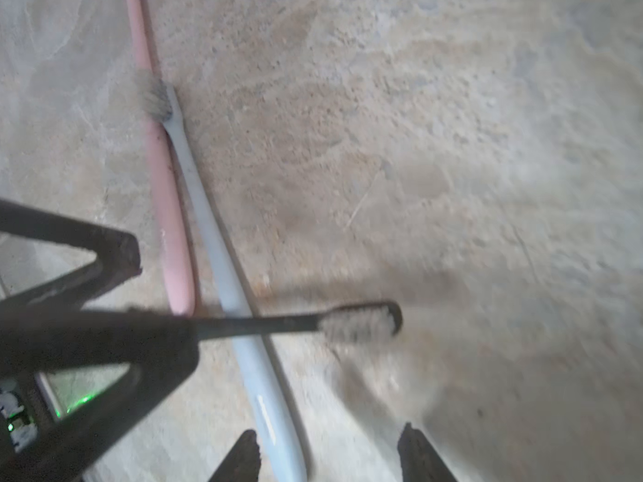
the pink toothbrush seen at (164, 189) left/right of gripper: Left.
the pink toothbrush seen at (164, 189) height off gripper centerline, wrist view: Up: 50 millimeters.
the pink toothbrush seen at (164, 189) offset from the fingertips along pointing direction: 95 millimeters.
